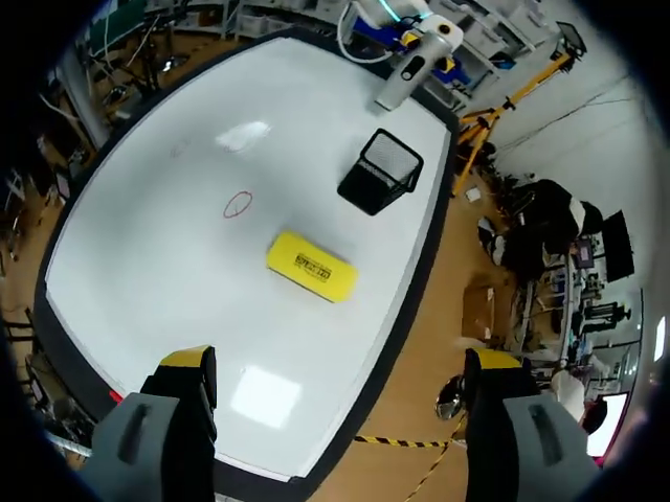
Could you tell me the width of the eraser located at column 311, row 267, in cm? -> approximately 5.1 cm
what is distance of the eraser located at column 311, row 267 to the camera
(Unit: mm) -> approximately 263 mm
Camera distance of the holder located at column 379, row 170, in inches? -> approximately 9.4 in
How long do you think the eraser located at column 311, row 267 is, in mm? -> approximately 115 mm
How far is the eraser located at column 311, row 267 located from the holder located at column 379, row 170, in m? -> approximately 0.139 m
